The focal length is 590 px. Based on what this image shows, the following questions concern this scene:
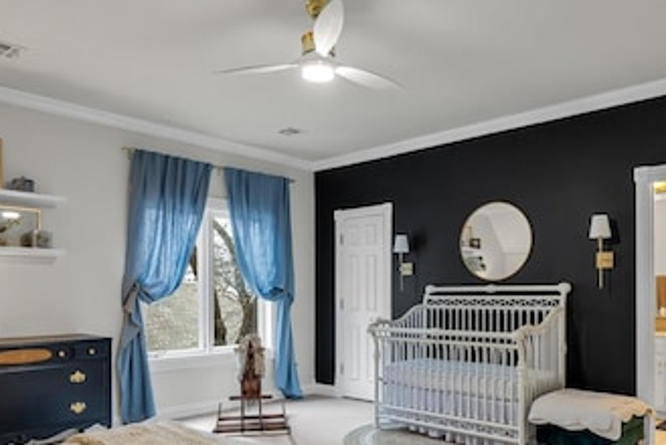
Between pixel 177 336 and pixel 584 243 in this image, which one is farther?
pixel 177 336

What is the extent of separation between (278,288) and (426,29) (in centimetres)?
352

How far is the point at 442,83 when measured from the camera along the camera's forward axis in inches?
172

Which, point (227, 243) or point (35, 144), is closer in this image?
point (35, 144)

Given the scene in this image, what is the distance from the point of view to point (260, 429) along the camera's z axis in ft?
15.6

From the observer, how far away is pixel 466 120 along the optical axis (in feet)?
17.4

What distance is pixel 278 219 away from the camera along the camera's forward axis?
6.37m

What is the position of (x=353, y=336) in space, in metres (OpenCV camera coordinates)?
(0.23, 1.28, 6.37)

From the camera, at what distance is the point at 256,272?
241 inches

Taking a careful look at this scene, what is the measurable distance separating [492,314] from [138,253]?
124 inches

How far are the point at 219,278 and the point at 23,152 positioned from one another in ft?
6.81

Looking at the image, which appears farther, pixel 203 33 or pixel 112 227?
pixel 112 227

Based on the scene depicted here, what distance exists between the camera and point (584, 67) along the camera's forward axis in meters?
4.02

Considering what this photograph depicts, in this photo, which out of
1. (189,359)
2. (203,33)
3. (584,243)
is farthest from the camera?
(189,359)

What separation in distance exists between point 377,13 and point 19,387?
3.24 m

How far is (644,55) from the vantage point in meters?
3.80

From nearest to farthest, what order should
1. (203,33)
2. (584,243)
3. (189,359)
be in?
1. (203,33)
2. (584,243)
3. (189,359)

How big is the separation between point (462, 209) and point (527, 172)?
714mm

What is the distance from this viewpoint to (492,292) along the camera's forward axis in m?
5.20

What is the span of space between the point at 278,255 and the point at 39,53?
306cm

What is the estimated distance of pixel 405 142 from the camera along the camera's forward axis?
6007 millimetres

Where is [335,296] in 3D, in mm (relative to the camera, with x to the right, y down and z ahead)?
(34, 863, 6620)

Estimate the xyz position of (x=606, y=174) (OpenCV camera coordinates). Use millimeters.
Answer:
(2152, -355, 4593)
